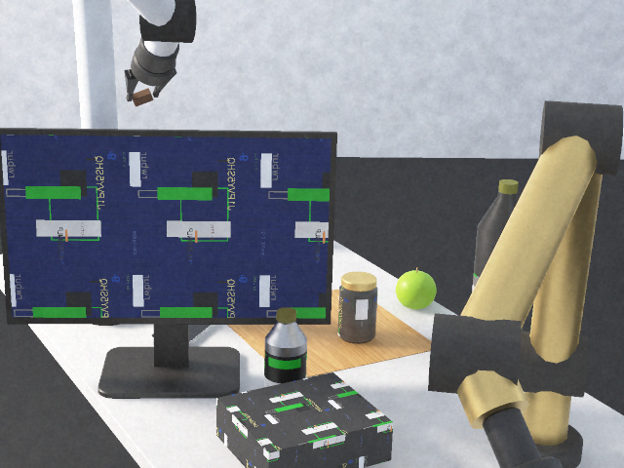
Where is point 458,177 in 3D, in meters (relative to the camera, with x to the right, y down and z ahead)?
(0.690, -0.264, 5.366)

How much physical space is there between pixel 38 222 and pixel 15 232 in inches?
1.55

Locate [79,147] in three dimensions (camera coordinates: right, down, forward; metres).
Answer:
(-0.346, -0.129, 1.700)

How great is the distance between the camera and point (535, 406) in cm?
157.4

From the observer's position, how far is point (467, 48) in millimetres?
5513

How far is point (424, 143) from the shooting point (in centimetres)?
566.0

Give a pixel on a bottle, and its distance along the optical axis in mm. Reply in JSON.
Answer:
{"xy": [285, 350], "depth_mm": 1700}

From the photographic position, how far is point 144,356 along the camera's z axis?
187.5cm

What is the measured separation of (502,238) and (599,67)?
14.883 feet

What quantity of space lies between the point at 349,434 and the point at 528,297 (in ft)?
1.352

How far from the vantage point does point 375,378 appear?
6.045ft

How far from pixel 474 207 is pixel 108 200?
337.8 centimetres

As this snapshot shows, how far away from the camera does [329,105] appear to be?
219.02 inches

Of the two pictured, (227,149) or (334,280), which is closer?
(227,149)

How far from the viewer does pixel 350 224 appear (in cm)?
468.8

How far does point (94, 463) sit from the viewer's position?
2886 millimetres

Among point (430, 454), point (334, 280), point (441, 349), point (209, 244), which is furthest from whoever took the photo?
point (334, 280)

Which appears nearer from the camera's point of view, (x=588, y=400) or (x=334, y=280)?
(x=588, y=400)

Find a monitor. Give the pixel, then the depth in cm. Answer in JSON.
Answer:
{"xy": [167, 241], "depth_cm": 175.7}
